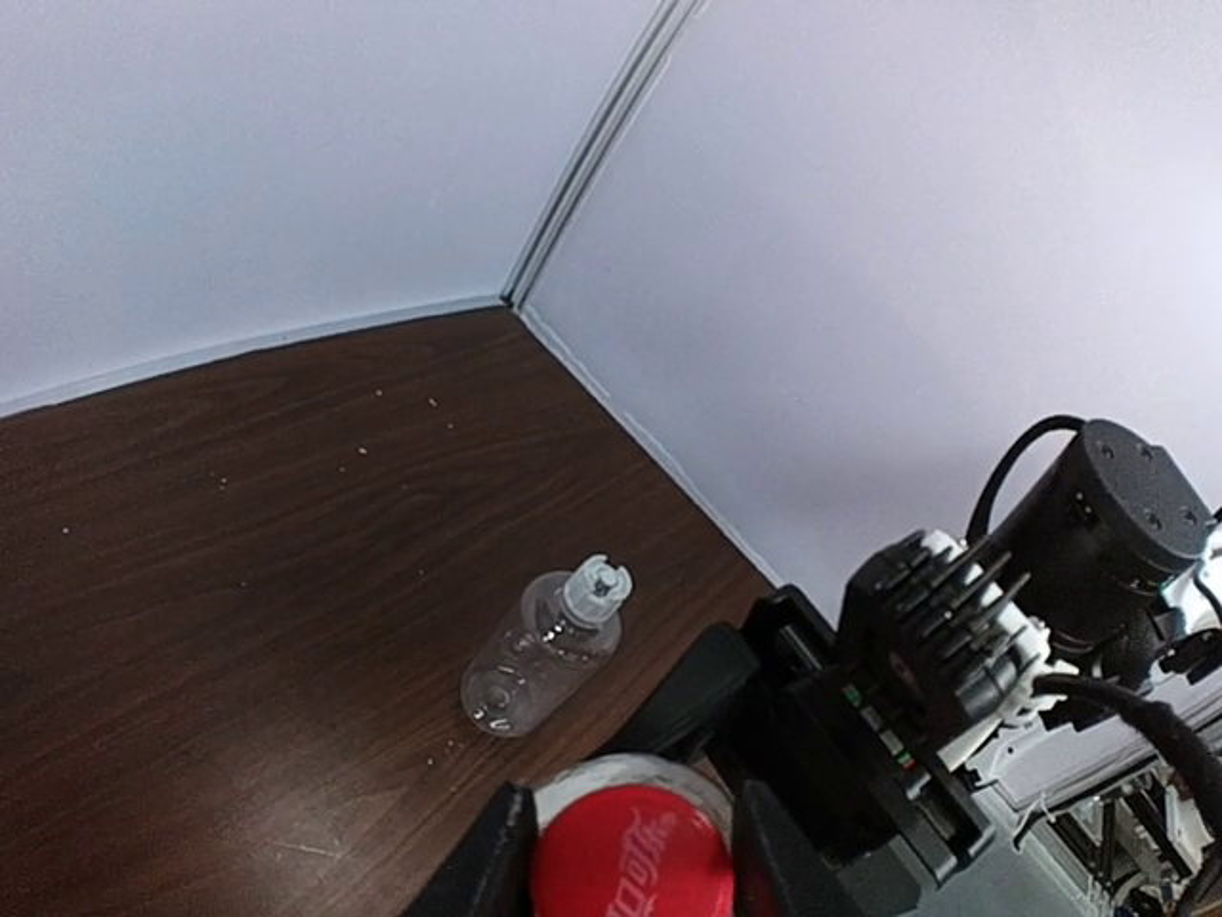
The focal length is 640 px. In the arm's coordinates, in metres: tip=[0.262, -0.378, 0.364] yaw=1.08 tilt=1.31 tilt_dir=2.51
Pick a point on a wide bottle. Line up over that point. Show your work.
Wide bottle: at (541, 656)
Where the gripper would land: (635, 810)
Offset right in the picture ≈ 0.058 m (as if seen from straight overhead; perspective puts the point's pixel left of the landing spot)
Offset up in the picture ≈ 0.177 m
Picture right, in the arm's axes = (cos(yaw), sin(yaw)) = (cos(1.08), sin(1.08)) = (0.471, 0.882)
Picture up, in the arm's axes = (-sin(yaw), cos(yaw)) = (-0.882, 0.471)
Move = offset right × picture right + offset up × picture up = 0.058 × (0.471, 0.882) + 0.177 × (-0.882, 0.471) = (-0.129, 0.135) m
Goal = tip + move = (0.262, -0.378) + (-0.129, 0.135) = (0.133, -0.243) m
Length of the move = √((-0.129)² + 0.135²) = 0.187 m
Lined up before the move (within 0.02 m)? 0.187 ≥ 0.02, so no
